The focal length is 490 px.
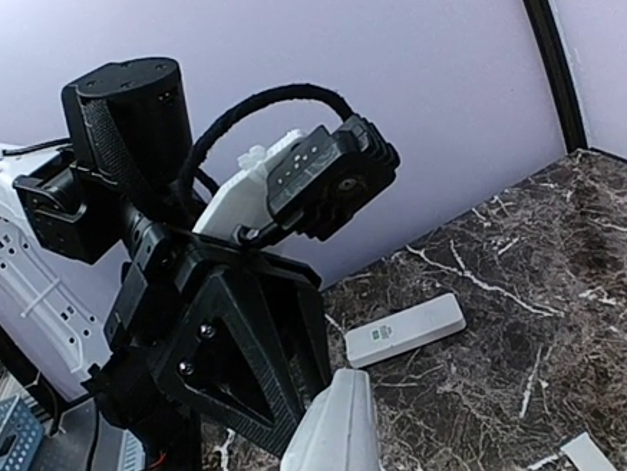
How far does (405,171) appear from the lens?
0.73m

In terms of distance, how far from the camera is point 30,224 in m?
0.30

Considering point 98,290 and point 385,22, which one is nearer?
point 385,22

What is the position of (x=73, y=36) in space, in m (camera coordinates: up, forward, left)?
(0.266, 0.561, 0.312)

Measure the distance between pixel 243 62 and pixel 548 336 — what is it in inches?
19.64

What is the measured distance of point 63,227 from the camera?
0.28m

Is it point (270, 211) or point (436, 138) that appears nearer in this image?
point (270, 211)

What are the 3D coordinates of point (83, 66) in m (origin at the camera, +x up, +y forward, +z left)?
(0.227, 0.578, 0.301)

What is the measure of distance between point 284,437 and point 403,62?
61.6 centimetres

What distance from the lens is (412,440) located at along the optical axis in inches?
16.52

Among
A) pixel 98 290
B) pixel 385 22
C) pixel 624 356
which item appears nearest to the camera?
pixel 624 356

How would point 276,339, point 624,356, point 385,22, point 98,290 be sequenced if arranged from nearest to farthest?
1. point 276,339
2. point 624,356
3. point 385,22
4. point 98,290

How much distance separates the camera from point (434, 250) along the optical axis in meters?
0.68

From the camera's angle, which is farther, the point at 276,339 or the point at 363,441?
the point at 276,339

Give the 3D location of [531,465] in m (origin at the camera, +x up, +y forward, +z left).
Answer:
(-0.183, 0.339, -0.178)

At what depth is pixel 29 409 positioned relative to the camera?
679 millimetres

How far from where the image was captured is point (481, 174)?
2.480ft

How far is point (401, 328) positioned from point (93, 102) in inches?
16.43

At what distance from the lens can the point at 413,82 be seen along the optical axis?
0.69 meters

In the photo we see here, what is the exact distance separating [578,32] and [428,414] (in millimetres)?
597

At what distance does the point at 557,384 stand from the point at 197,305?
352 mm

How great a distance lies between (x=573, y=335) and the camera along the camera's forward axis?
0.43m

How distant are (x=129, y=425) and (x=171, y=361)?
37.9 centimetres
